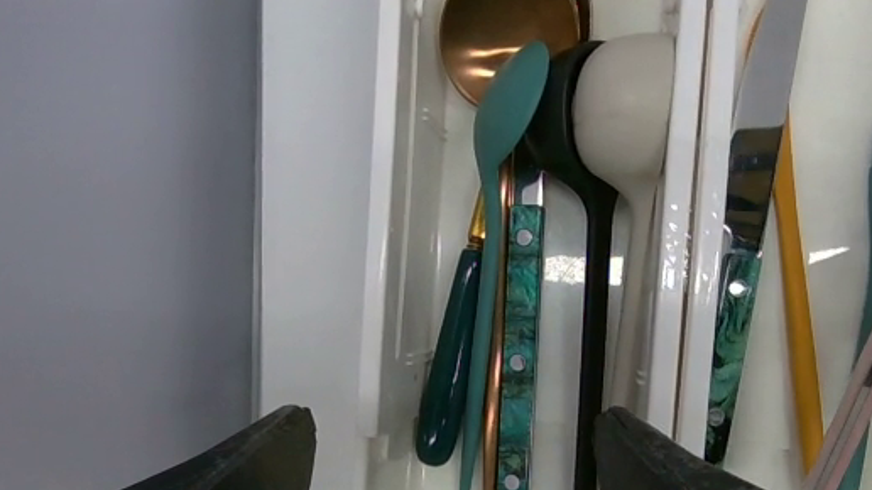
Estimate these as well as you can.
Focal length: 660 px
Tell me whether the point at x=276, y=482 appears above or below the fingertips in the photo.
below
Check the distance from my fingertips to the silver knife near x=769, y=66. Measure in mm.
about 180 mm
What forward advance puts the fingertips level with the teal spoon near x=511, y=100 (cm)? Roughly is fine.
about 12 cm
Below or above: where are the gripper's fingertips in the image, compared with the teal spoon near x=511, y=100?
below
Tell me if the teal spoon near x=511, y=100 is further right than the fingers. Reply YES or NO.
YES
